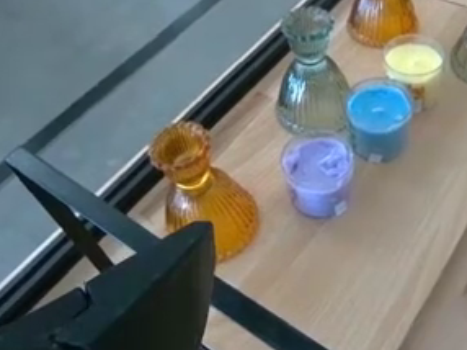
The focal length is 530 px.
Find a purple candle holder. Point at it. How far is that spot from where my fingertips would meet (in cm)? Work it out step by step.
Where the fingertips would meet: at (360, 245), depth ≈ 11.0 cm
Purple candle holder: at (315, 156), depth ≈ 38.0 cm
Forward = object depth - fingertip depth = 38.0 - 11.0 = 27.0 cm
Right of the fingertips ≈ -0.7 cm
Down from the fingertips ≈ -1.6 cm
Distance = sqrt(forward^2 + right^2 + down^2) = sqrt(27.0^2 + (-0.7)^2 + (-1.6)^2) = 27.1 cm
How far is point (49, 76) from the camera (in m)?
1.917
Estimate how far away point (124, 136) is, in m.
1.685
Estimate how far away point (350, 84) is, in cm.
47.4
